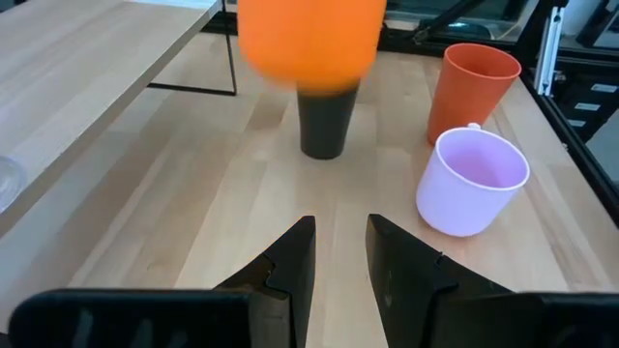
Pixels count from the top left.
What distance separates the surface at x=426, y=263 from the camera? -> Roughly 6.9 centimetres.
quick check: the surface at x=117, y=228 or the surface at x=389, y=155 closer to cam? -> The surface at x=117, y=228.
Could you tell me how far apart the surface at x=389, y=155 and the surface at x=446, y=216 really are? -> Roughly 13.4 centimetres.
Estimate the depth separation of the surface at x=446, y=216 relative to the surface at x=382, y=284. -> Roughly 23.3 centimetres.
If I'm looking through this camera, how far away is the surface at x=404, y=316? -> Roughly 7.2 centimetres.
